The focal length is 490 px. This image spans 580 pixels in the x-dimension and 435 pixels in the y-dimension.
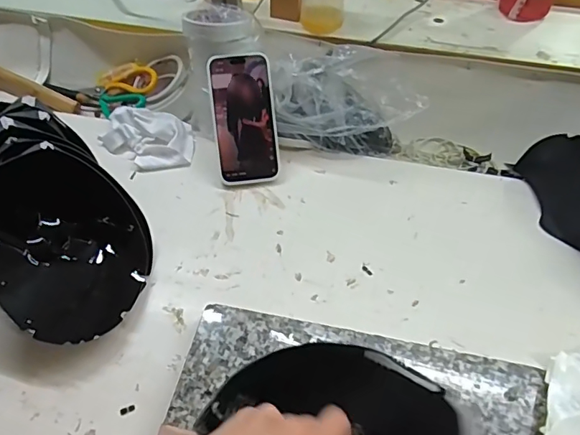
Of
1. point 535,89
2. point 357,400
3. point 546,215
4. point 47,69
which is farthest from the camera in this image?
point 47,69

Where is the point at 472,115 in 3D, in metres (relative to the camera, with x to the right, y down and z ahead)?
(0.260, -0.146, 0.716)

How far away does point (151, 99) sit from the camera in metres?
0.733

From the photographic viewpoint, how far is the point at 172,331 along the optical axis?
0.498m

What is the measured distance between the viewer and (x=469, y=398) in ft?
1.436

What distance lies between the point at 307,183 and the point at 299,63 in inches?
5.97

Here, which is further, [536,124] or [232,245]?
[536,124]

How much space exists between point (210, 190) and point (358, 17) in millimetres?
356

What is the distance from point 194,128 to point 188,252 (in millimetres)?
230

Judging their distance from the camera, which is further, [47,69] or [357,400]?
[47,69]

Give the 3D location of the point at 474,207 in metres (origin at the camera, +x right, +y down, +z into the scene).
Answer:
(0.230, -0.012, 0.626)

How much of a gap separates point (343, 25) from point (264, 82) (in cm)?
18.6

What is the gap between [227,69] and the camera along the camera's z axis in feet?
2.061

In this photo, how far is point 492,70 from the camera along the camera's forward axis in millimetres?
695

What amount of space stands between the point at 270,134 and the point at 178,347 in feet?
0.975

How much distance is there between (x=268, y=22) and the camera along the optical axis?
762mm

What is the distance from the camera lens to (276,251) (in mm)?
574

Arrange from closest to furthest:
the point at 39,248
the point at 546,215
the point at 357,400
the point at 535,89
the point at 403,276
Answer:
the point at 357,400
the point at 39,248
the point at 403,276
the point at 546,215
the point at 535,89

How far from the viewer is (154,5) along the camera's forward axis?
815mm

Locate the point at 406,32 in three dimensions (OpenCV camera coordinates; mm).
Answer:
(170, -271, 730)

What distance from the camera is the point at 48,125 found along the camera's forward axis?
565mm

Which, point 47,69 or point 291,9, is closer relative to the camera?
point 291,9

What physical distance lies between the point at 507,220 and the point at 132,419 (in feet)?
1.582
